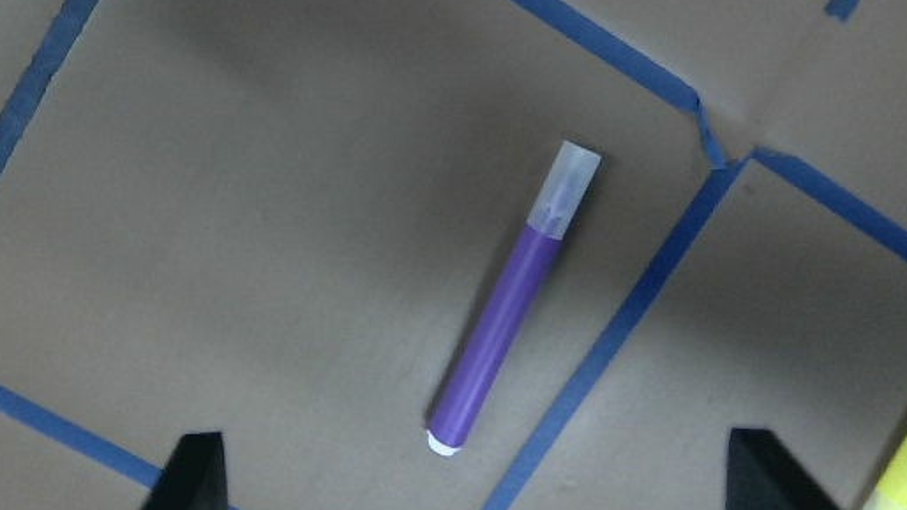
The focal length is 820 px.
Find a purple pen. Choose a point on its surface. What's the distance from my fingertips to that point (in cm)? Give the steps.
Where the fingertips would meet: at (478, 442), depth ≈ 16.0 cm
Purple pen: at (574, 170), depth ≈ 30.8 cm
Ahead = object depth - fingertip depth = 30.8 - 16.0 = 14.8 cm
Right of the fingertips ≈ 4.7 cm
Down from the fingertips ≈ -4.9 cm
Straight-line distance = √(ahead² + right² + down²) = √(14.8² + 4.7² + (-4.9)²) = 16.3 cm
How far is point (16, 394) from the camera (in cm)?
31.8
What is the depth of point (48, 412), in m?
0.320
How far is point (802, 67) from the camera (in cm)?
31.4
